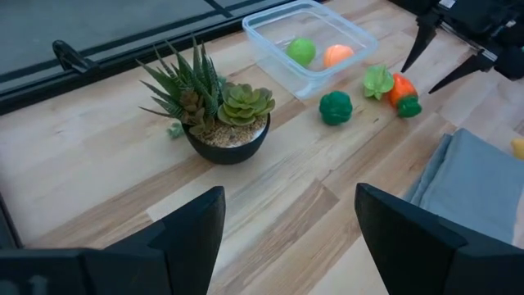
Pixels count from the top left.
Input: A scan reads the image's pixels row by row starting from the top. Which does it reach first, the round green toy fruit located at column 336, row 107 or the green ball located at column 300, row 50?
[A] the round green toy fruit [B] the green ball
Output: B
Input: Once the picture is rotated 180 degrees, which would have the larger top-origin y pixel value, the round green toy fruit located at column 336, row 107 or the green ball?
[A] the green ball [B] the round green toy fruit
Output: A
